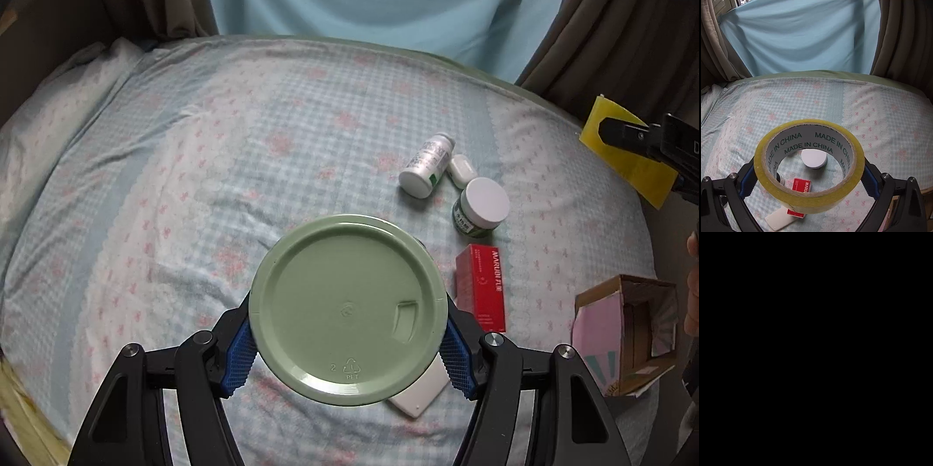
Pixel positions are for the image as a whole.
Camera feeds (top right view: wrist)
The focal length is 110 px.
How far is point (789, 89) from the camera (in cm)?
51.6
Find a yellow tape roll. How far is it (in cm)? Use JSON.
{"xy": [808, 196], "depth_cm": 6.1}
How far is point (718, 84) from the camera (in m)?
0.743
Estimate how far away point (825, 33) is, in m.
0.538
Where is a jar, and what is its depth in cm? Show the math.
Position in the image: (814, 159)
Edge pixels: (801, 158), (827, 159)
Size in pixels = √((827 - 801)² + (159 - 158)²) = 26 px
Real size ≈ 6.8 cm
Depth = focal length · real size / size in pixels = 110 · 6.8 / 26 = 28.8 cm
